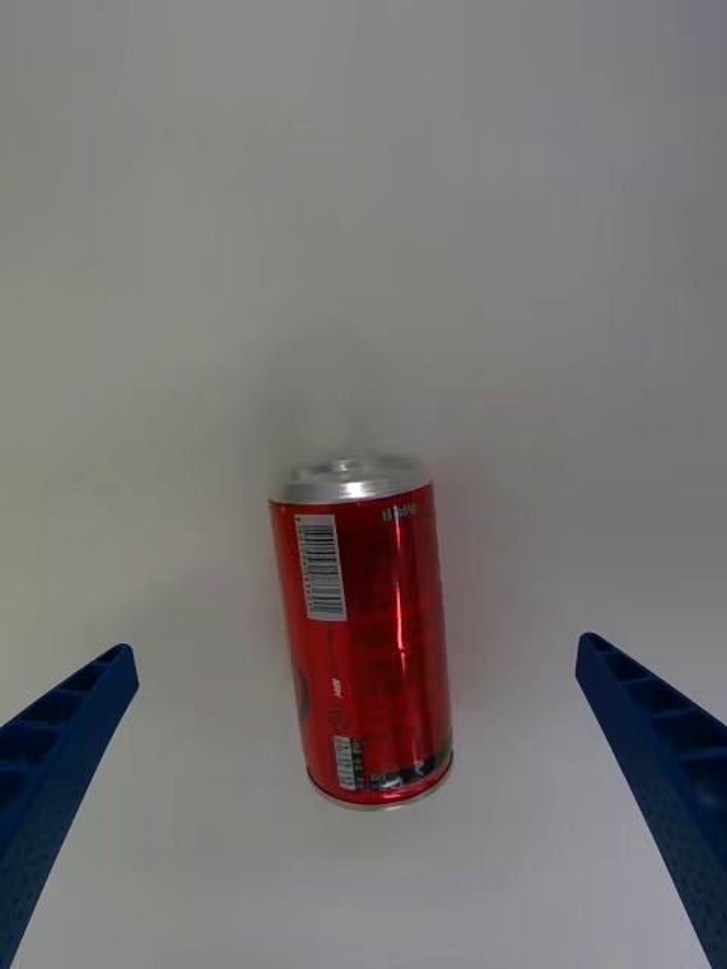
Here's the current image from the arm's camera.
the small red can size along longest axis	11.4 cm
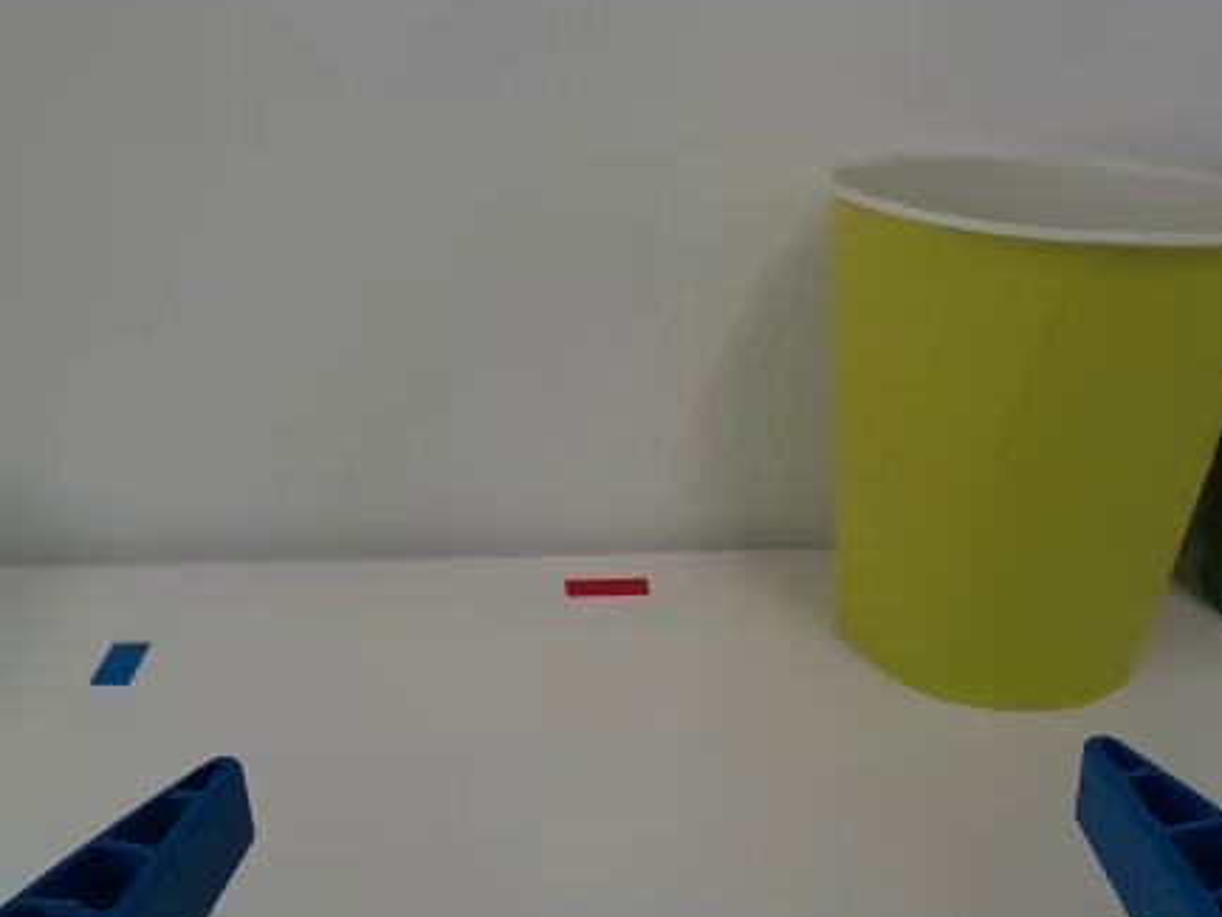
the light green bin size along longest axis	28.2 cm
